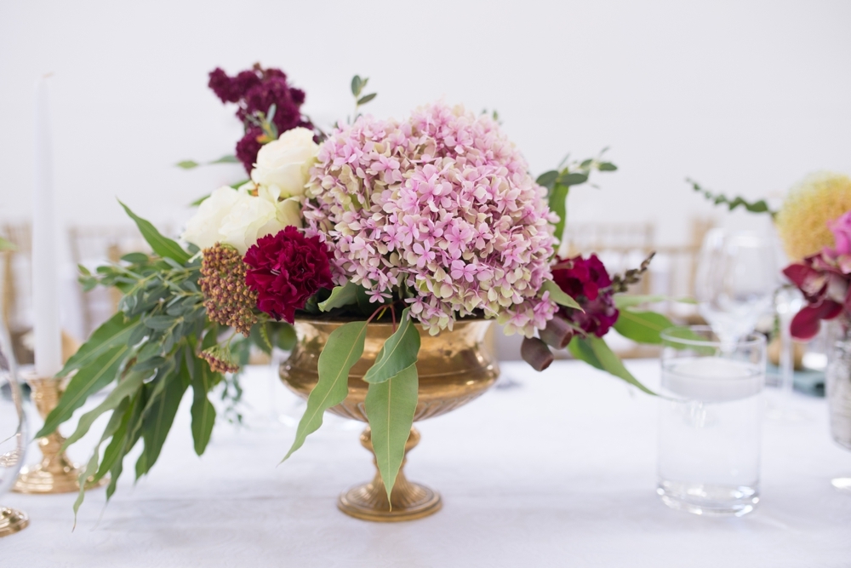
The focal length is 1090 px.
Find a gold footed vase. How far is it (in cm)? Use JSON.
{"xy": [438, 396], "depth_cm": 83.2}
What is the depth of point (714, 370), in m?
0.881
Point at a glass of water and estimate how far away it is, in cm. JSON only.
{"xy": [711, 421], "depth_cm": 87.0}
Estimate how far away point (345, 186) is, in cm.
77.9
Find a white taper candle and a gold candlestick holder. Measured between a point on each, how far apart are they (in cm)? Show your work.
White taper candle: pixel (45, 247), depth ≈ 92.2 cm
Gold candlestick holder: pixel (51, 449), depth ≈ 94.2 cm
Offset in the image plane ≈ 17.3 cm
Depth offset = 94.2 − 92.2 = 2.0 cm
Distance = √(offset in the image plane² + depth offset²) = √(17.3² + 2.0²) = 17.4 cm
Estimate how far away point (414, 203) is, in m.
0.752
